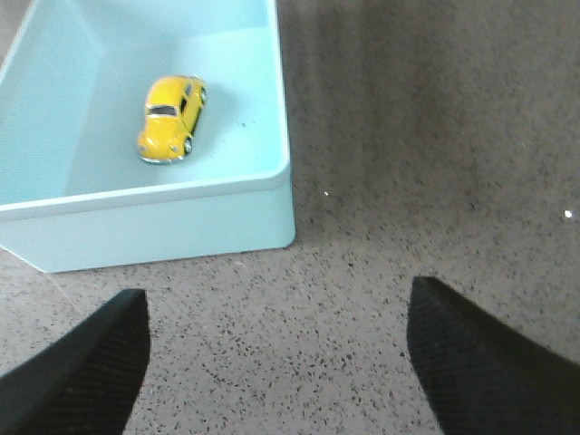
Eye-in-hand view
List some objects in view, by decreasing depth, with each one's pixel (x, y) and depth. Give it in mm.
- light blue box: [76, 192], 425 mm
- yellow toy car: [174, 105], 419 mm

